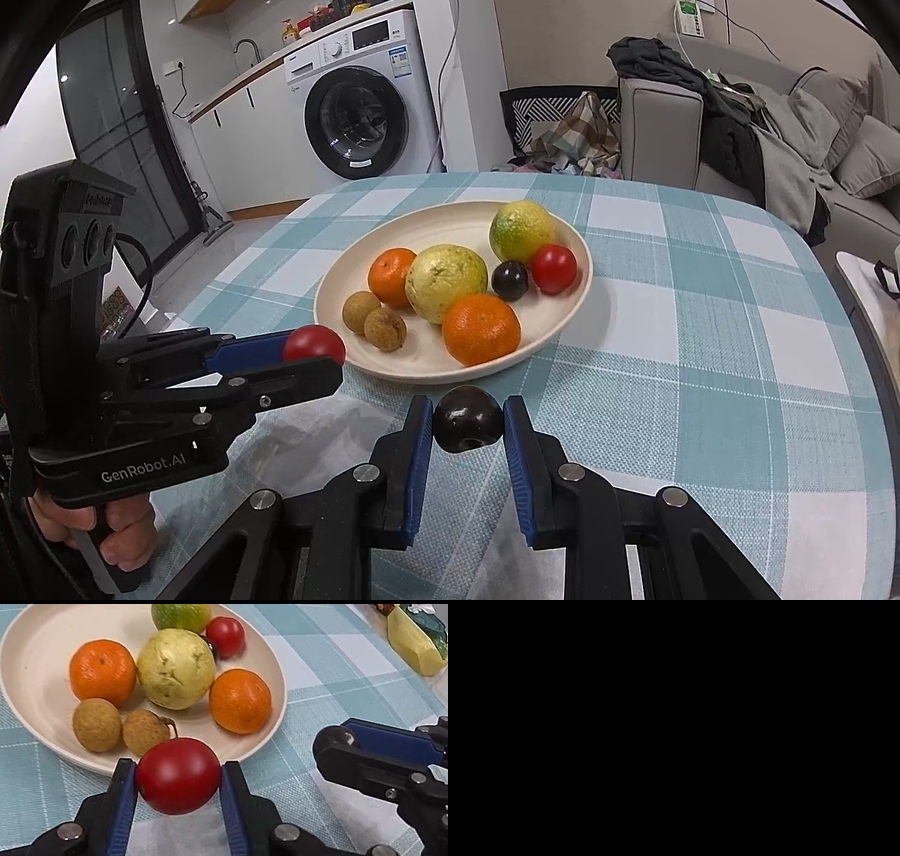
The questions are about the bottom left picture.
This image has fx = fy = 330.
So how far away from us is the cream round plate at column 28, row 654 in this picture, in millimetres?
215
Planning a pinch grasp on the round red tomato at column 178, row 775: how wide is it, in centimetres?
3.1
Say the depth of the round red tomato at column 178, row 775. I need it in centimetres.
10.9
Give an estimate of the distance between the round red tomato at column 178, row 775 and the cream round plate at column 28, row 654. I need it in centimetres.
15.9
